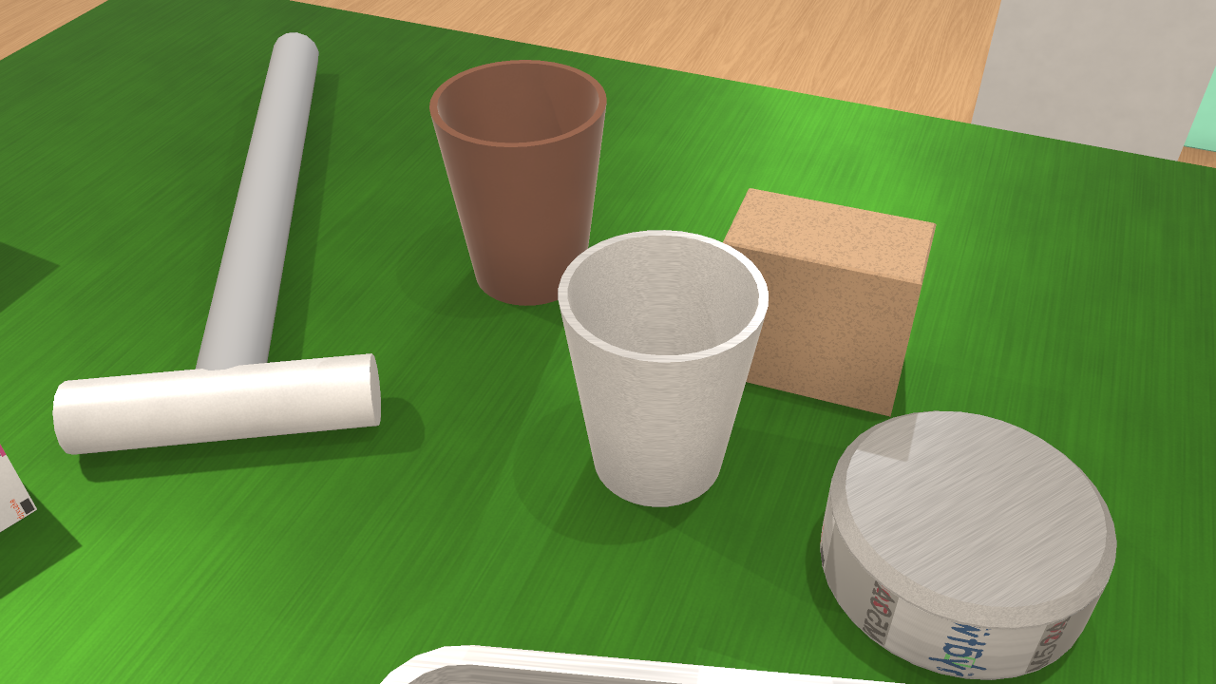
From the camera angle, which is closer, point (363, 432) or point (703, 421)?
point (703, 421)

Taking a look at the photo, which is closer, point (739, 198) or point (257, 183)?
point (257, 183)

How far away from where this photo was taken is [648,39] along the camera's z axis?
2.215 m

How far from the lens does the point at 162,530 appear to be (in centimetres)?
36.3

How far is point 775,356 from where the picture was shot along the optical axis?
401mm

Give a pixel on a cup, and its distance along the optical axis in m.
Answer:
(522,183), 0.402 m

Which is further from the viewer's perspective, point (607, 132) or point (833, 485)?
point (607, 132)

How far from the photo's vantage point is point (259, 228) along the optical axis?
45.3 cm

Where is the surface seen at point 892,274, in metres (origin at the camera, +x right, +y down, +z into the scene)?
(0.097, -0.023, 0.361)

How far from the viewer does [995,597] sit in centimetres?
29.8

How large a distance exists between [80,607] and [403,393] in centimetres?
13.2

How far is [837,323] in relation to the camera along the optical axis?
1.248 ft

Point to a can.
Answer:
[965,543]

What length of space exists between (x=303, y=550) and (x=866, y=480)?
0.612 ft

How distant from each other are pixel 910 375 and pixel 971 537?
11.3 cm

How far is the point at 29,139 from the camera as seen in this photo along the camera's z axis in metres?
0.558

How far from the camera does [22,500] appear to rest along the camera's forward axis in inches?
14.29

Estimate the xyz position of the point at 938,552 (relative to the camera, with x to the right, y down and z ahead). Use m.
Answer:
(0.097, 0.062, 0.310)
